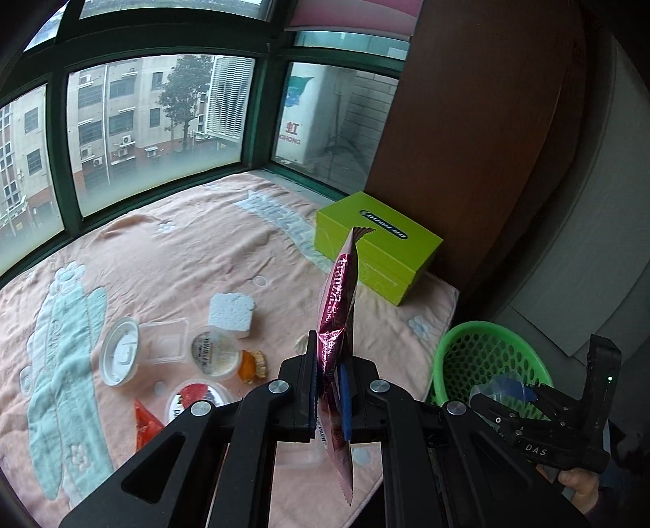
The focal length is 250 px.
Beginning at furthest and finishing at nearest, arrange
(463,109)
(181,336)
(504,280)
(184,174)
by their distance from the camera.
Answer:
(504,280), (184,174), (463,109), (181,336)

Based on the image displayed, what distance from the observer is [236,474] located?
3.9cm

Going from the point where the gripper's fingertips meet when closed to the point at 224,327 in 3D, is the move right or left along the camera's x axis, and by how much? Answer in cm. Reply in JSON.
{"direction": "left", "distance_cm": 12.8}

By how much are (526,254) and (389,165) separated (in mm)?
547

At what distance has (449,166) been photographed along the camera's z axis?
394 millimetres

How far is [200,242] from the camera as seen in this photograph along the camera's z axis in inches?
17.50

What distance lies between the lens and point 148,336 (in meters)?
0.28

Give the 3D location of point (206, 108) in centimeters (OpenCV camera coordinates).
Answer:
(-33.7, -48.3, 54.0)

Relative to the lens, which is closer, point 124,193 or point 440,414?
point 440,414

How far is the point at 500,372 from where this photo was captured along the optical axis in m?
0.39

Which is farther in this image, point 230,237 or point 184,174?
point 184,174

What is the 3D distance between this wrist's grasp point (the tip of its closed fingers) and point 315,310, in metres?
0.26

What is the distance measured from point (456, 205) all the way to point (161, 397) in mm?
568

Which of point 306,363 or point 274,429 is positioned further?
point 306,363

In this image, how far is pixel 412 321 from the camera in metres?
0.41

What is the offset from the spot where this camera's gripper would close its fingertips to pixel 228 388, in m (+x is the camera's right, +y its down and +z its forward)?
(-0.115, 0.100, 0.133)

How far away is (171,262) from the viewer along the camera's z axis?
15.40 inches

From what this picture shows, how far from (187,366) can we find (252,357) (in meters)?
0.09

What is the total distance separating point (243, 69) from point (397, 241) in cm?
68.6

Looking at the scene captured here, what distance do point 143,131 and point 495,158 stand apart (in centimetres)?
78.3

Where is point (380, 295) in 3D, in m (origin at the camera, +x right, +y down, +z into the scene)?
(0.100, 0.035, 0.437)

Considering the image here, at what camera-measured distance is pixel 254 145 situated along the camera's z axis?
2.385 feet

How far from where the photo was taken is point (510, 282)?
65.1 cm

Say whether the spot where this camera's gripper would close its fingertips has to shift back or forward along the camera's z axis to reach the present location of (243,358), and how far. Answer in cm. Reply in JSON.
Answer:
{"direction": "forward", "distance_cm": 14.3}

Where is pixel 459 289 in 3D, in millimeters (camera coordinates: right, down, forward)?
(298, 30, 496)

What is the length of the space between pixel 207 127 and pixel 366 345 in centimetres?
71.7

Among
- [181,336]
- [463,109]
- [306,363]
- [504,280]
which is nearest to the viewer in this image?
[306,363]
